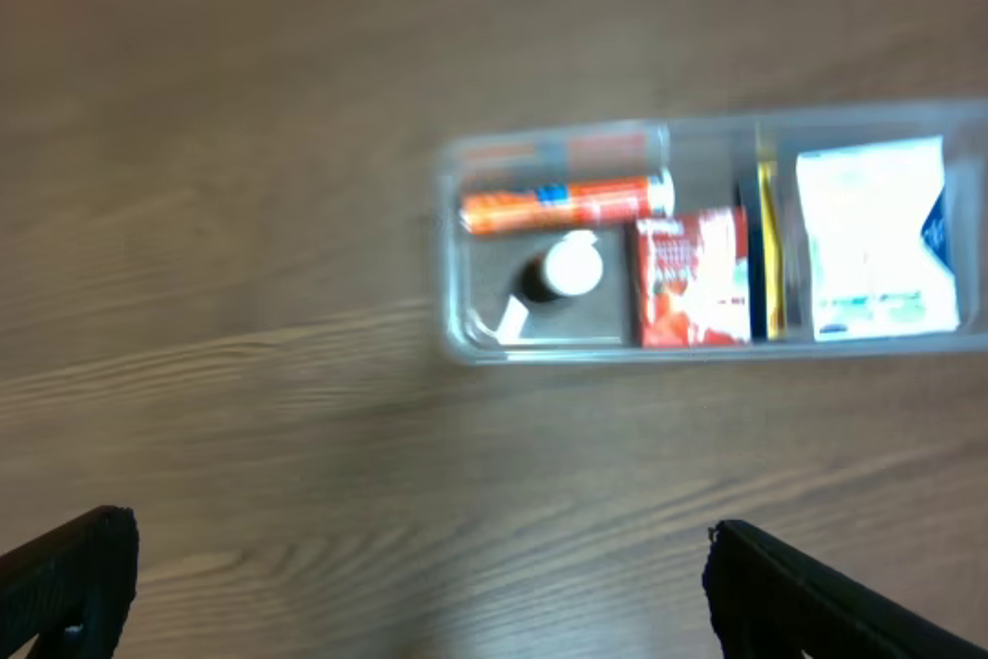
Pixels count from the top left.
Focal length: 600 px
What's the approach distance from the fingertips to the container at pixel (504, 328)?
approx. 32 centimeters
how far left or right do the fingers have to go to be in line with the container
right by 6 centimeters
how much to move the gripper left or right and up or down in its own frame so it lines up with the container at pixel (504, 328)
right by 6 centimeters and down by 12 centimeters
